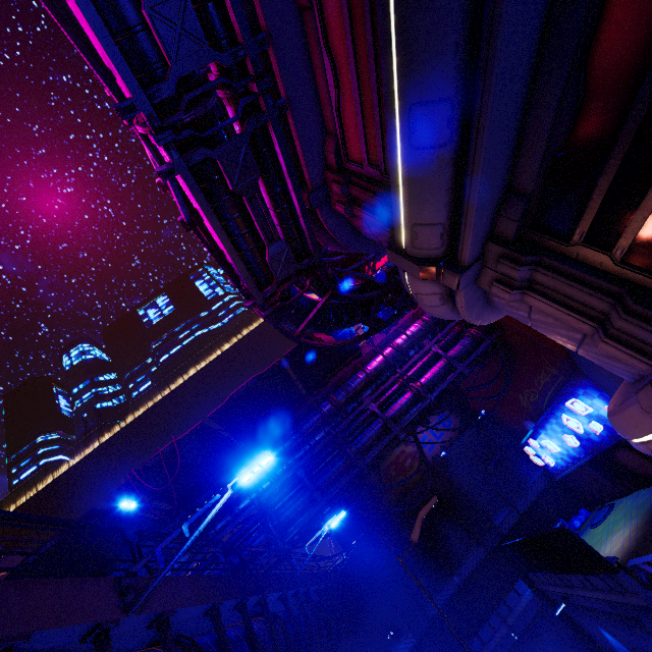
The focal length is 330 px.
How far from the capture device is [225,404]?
48.5ft

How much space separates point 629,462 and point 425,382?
1284 cm

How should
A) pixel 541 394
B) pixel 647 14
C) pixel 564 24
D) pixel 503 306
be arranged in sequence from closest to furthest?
pixel 647 14 < pixel 564 24 < pixel 503 306 < pixel 541 394

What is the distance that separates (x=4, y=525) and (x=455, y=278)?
8.29 m

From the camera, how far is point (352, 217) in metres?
8.96

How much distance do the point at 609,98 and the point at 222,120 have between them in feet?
28.1

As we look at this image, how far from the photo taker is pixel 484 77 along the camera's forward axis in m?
3.72

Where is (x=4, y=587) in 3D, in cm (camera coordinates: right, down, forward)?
(-405, 329, 411)

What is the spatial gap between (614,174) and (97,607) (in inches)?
374

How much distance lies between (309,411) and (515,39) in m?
17.8

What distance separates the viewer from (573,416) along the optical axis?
17.7 m

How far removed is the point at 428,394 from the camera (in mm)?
17203

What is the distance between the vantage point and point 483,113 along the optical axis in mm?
3984

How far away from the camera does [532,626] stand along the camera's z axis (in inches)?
772

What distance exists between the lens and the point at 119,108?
520 cm

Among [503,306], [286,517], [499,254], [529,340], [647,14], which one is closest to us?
[647,14]

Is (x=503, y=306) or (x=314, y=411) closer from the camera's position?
(x=503, y=306)

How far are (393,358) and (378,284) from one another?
7.51m

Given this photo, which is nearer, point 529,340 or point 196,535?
point 196,535

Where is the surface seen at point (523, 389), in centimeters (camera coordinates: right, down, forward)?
(1269, 410, 2098)

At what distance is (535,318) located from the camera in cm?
663

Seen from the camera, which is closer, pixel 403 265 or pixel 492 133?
pixel 492 133

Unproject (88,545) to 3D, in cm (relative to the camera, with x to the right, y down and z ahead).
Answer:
(-1042, 962, 1428)
